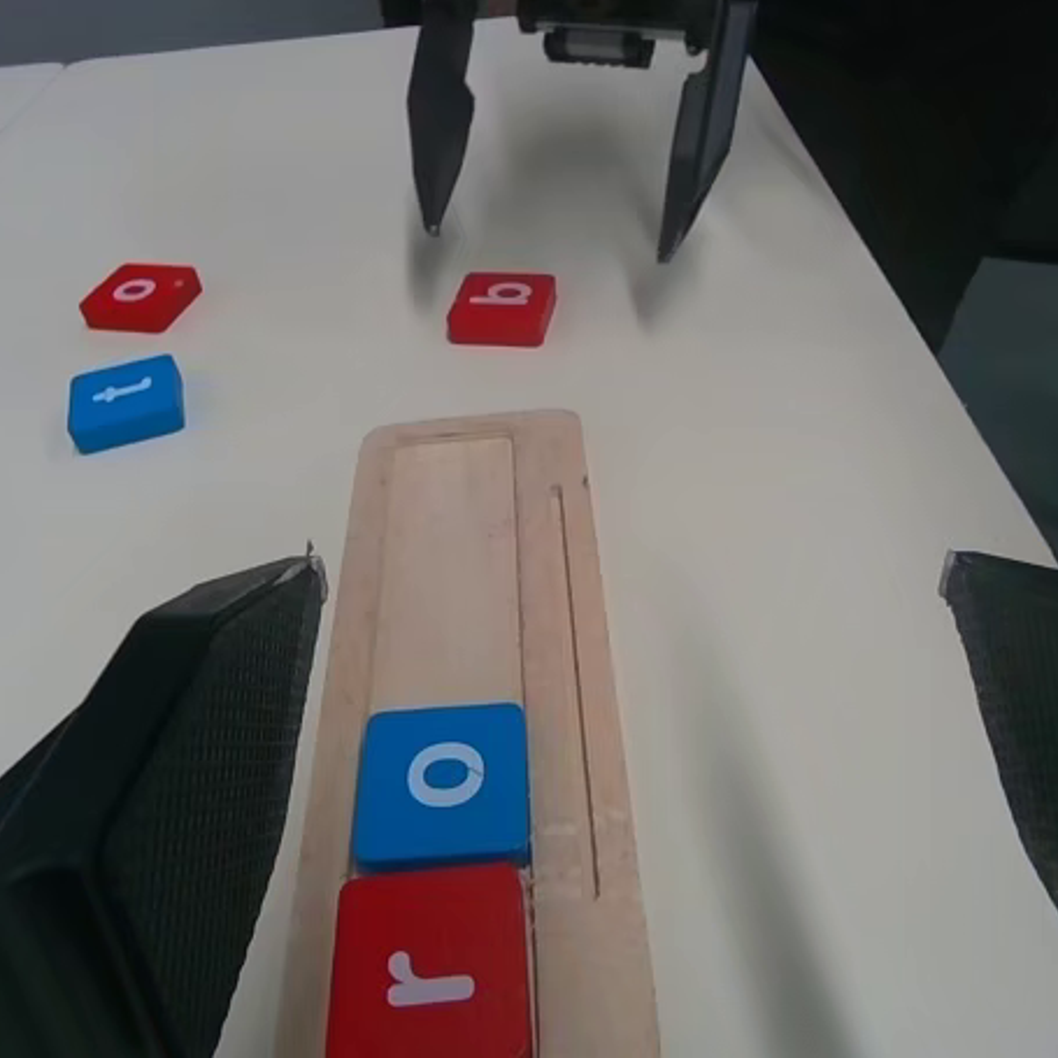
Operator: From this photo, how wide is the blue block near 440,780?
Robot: 0.029 m.
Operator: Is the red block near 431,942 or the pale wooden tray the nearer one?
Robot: The red block.
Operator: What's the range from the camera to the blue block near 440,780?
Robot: 0.157 m.
